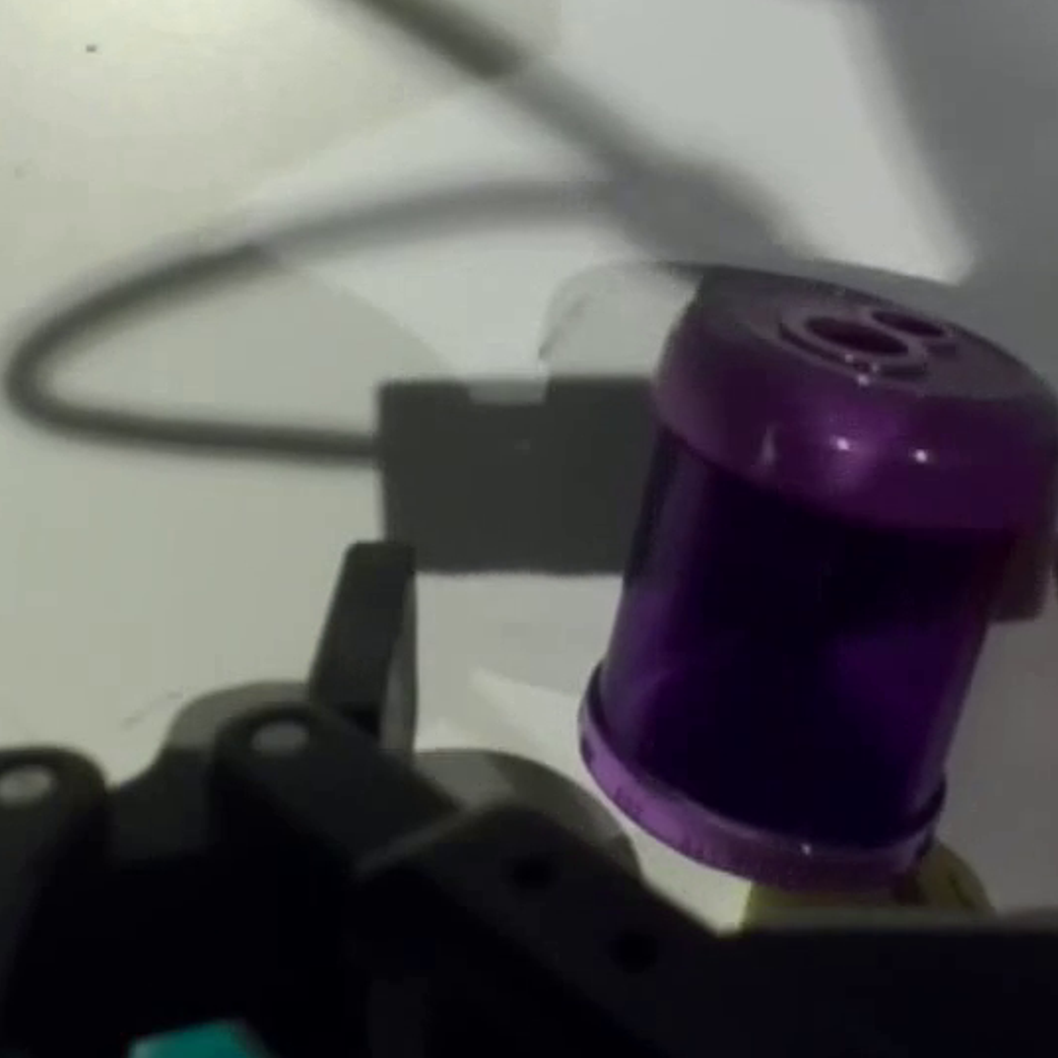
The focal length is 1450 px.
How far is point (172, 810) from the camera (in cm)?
11.3
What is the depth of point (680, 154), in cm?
18.2
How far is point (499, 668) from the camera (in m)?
0.209
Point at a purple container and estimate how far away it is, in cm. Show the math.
Pixel: (794, 623)
Edges: (630, 548), (990, 627)
Apparent size = √((990 - 630)² + (627 - 548)²) = 369 px
Physical size ≈ 4.2 cm
Distance from the camera = focal length · physical size / apparent size = 1450 · 4.2 / 369 = 16.5 cm
